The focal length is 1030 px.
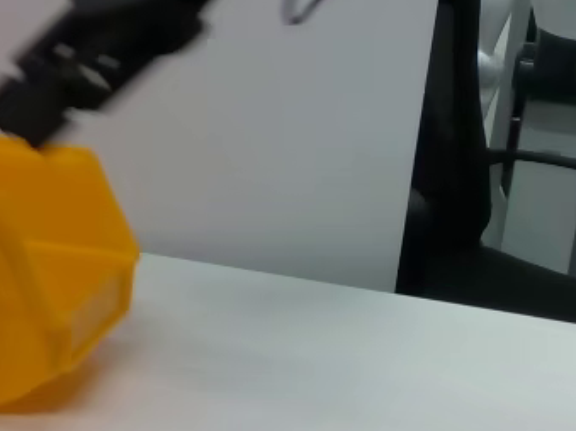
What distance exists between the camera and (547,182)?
8.215 feet

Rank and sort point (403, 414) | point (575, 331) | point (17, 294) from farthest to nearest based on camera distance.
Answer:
1. point (575, 331)
2. point (403, 414)
3. point (17, 294)

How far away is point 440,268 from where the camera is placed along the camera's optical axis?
1958mm

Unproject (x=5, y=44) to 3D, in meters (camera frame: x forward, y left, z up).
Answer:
(0.854, 0.229, 0.139)

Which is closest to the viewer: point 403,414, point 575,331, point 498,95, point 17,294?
point 17,294

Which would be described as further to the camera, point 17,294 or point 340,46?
point 340,46

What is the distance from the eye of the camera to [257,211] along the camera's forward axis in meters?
0.875

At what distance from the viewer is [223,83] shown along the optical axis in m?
0.850

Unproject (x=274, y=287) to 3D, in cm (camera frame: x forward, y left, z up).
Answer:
(79.4, 1.0, -5.6)

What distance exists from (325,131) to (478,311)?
7.66 inches

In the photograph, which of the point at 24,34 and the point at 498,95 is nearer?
the point at 24,34

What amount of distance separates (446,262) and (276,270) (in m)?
1.168

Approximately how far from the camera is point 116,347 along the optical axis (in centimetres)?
64.1

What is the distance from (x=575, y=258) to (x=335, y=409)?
6.782ft

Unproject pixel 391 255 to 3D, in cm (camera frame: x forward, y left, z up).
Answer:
(87.6, -8.8, -3.4)

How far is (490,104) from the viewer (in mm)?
2443

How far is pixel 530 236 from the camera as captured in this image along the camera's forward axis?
8.340ft

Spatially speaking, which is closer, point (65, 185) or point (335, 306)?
point (65, 185)

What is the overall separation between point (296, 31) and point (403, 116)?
0.364 ft

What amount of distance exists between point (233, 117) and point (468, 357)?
0.962ft

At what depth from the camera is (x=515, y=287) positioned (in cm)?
189.8

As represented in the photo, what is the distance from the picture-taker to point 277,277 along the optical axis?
827 mm

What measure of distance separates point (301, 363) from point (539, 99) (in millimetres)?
1942
